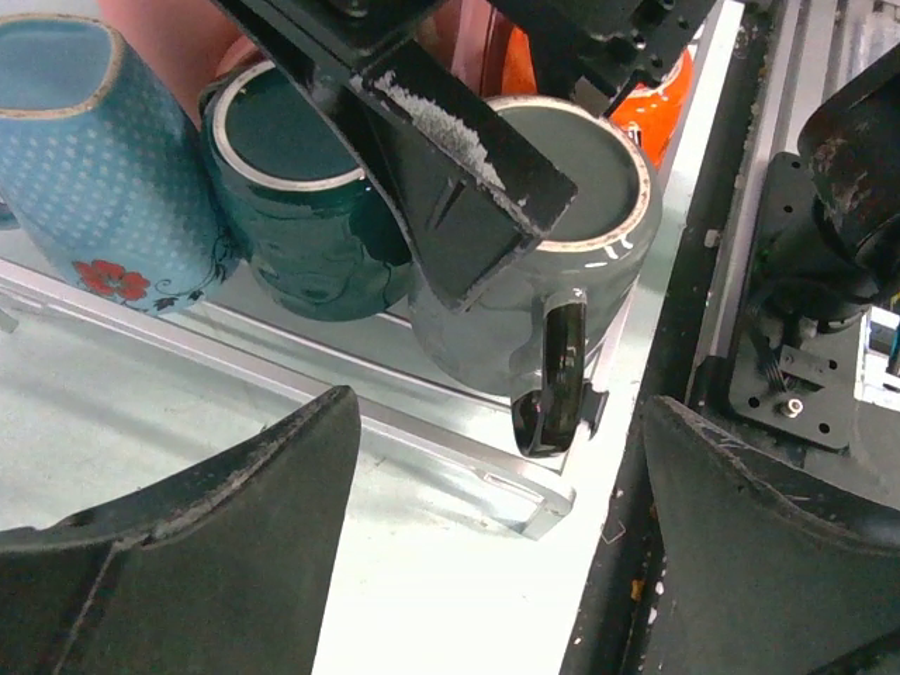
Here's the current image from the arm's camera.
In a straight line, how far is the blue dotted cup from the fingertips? 173 millimetres
